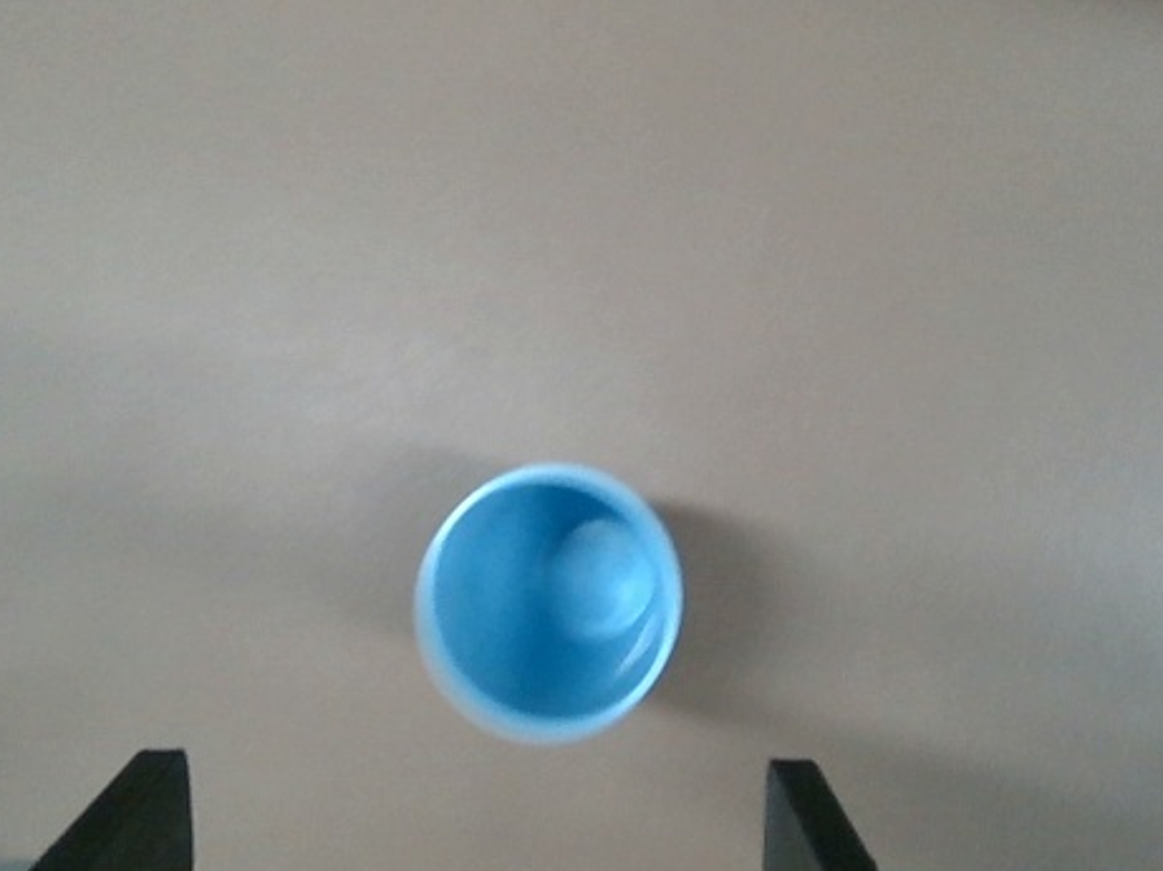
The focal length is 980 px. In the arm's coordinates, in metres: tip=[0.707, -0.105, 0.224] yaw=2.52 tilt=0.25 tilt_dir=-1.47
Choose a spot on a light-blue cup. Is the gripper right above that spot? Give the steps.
Light-blue cup: pixel (551, 584)
Spot straight below the gripper: (592, 679)
Error right in the image ~ -0.024 m
Error up in the image ~ 0.028 m
Image right, in the arm's axes = (cos(yaw), sin(yaw)) = (cos(2.52), sin(2.52)) = (-0.813, 0.582)
Image up, in the arm's axes = (-sin(yaw), cos(yaw)) = (-0.582, -0.813)
Move = error right * image right + error up * image up = -0.024 * (-0.813, 0.582) + 0.028 * (-0.582, -0.813) = (0.003, -0.037) m
New position = tip + move = (0.707, -0.105) + (0.003, -0.037) = (0.710, -0.142) m
Distance to move = sqrt(0.003**2 + (-0.037)**2) = 0.037 m
Lined up (within 0.02 m)? 0.037 >= 0.02, so no
